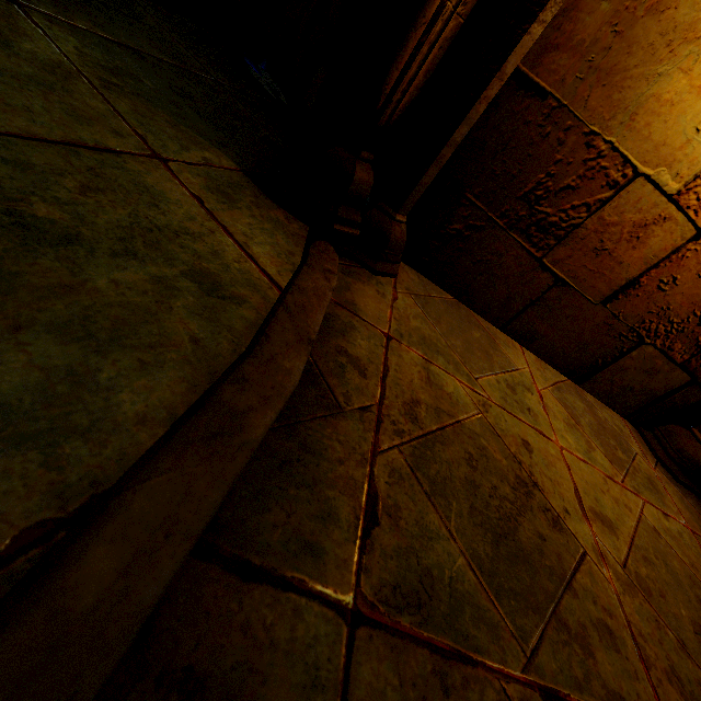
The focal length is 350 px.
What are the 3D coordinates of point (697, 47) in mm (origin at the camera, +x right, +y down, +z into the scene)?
(1570, -1371, 1587)

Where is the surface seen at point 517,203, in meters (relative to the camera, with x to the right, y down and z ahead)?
(0.99, -0.87, 2.07)

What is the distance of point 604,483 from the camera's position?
6.21 ft

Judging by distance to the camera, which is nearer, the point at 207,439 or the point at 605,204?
the point at 207,439

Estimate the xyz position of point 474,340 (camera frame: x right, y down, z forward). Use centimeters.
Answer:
(78, -7, 220)

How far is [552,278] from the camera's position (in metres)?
2.30

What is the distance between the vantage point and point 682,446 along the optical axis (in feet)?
8.55

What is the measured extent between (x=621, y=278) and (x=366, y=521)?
91.1 inches

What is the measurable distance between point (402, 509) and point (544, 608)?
1.85ft

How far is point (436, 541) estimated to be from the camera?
40.4 inches

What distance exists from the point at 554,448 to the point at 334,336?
1.34 m

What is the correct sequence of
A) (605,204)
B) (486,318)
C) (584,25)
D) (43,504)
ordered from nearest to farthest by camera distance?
(43,504) → (584,25) → (605,204) → (486,318)

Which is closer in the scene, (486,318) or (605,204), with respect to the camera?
(605,204)

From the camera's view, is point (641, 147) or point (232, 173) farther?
point (641, 147)

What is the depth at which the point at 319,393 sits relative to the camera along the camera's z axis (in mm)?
1152

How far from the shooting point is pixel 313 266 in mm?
1492

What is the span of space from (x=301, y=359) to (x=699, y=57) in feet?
7.49

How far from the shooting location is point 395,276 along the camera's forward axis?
212cm

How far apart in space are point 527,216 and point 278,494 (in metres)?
2.11

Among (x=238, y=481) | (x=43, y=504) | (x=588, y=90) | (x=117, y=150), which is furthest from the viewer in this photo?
(x=588, y=90)

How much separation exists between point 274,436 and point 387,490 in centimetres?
38

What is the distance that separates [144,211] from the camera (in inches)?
45.5

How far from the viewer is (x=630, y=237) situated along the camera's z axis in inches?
82.1
